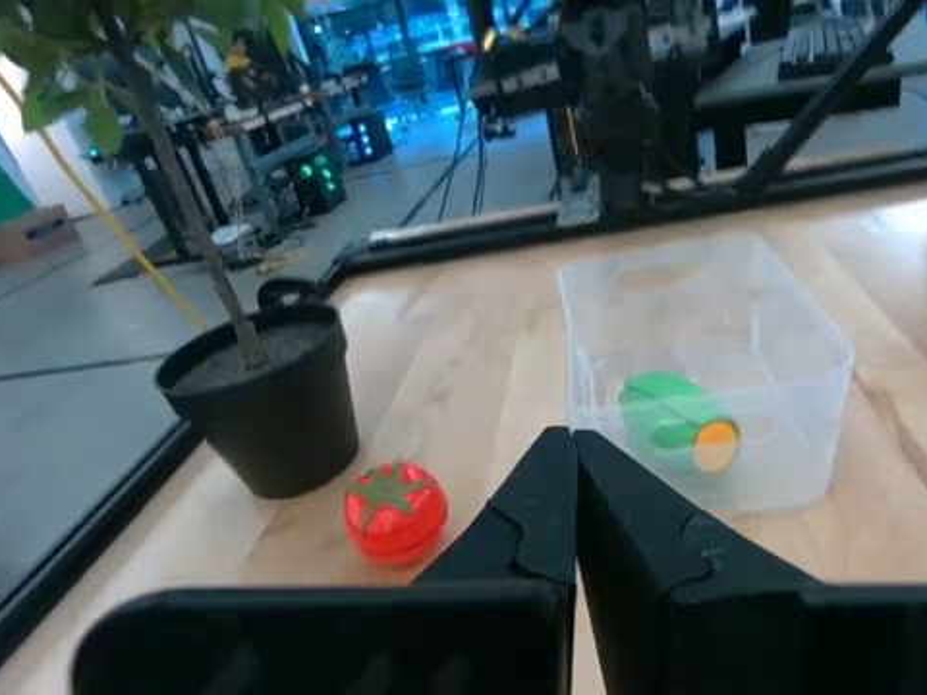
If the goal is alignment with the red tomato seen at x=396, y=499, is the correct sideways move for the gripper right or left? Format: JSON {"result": "left"}
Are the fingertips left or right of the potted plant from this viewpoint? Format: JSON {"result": "right"}
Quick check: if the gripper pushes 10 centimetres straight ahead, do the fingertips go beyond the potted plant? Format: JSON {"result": false}
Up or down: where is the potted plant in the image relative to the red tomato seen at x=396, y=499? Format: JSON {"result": "up"}
